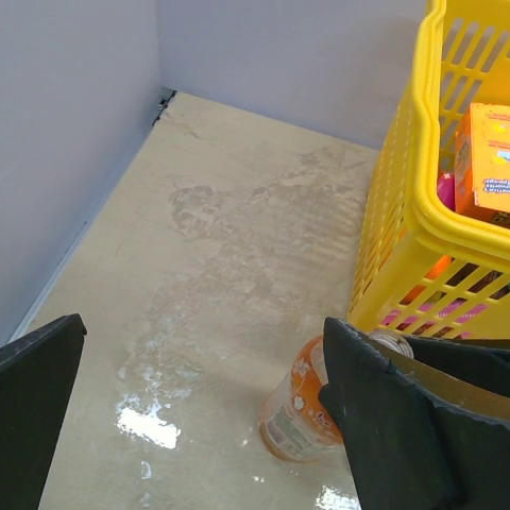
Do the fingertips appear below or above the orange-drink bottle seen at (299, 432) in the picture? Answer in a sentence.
The fingertips appear above the orange-drink bottle seen at (299, 432) in the picture.

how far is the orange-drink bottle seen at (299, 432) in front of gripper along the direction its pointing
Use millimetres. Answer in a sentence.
Projected onto the approach axis, the distance from the fingertips to the orange-drink bottle seen at (299, 432) comes to 16 mm.

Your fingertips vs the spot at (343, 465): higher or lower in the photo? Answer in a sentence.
The fingertips are higher in the photo.

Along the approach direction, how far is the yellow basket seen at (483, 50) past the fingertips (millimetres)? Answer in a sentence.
For the fingertips to be even with the yellow basket seen at (483, 50), the arm must advance 350 mm.

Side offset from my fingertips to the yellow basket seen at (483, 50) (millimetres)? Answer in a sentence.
The left/right gap between the gripper fingers and the yellow basket seen at (483, 50) measures 273 mm right.

